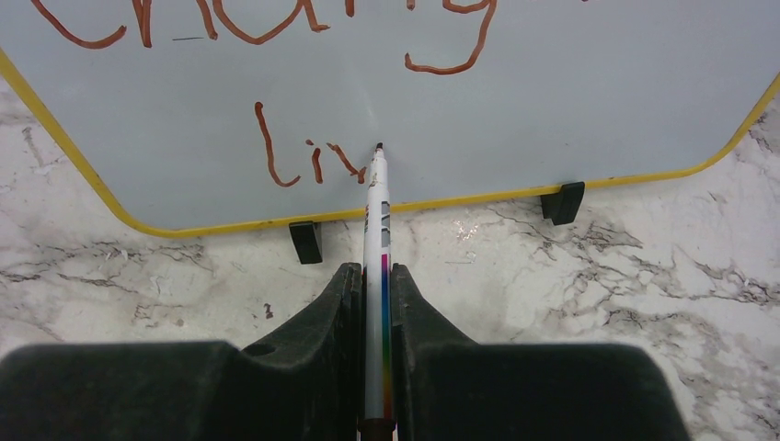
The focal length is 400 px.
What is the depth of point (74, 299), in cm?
23.7
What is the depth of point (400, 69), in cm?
17.0
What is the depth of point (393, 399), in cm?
10.1
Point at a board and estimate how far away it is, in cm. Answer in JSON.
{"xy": [218, 106], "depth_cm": 17.0}
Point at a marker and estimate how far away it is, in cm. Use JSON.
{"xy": [377, 423], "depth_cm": 9.9}
